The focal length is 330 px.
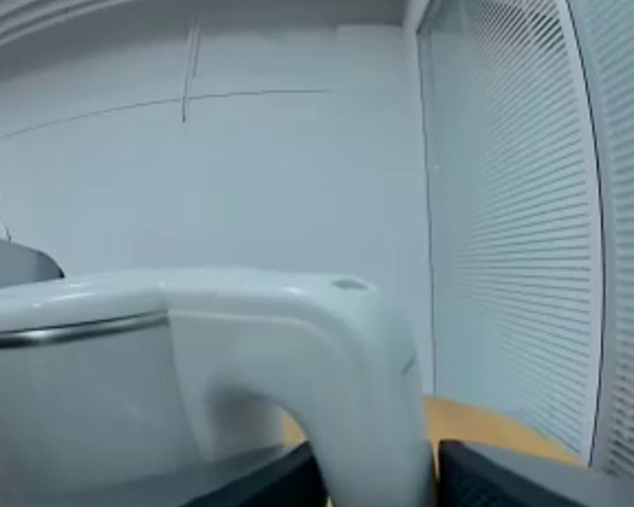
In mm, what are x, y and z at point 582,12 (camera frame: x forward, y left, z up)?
(435, -484, 485)

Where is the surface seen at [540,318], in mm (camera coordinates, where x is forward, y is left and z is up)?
(642, -506, -150)

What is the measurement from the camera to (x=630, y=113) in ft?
1.221

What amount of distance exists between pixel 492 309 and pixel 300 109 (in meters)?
1.369

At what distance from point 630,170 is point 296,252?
4.531 ft

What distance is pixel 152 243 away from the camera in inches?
67.27

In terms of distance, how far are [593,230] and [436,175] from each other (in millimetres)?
941

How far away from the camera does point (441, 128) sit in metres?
1.285

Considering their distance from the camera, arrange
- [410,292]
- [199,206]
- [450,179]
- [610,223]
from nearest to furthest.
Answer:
[610,223], [450,179], [410,292], [199,206]

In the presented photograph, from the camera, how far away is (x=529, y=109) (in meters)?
0.665

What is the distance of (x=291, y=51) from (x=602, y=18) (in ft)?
5.390

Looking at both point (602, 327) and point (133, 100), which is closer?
point (602, 327)

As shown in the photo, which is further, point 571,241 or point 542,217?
point 542,217

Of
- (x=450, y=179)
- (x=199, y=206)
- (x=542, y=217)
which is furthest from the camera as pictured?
(x=199, y=206)

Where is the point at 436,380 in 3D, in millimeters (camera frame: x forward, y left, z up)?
(1357, -520, -571)

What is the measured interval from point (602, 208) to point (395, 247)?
1.118 meters

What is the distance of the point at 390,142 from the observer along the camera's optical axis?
1.613m

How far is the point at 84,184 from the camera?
1.768m

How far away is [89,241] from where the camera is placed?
5.730ft

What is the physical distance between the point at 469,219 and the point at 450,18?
0.842 metres

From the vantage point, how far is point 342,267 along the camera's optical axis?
62.32 inches

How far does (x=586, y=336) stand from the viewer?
485 millimetres

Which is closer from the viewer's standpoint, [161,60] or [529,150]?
[529,150]
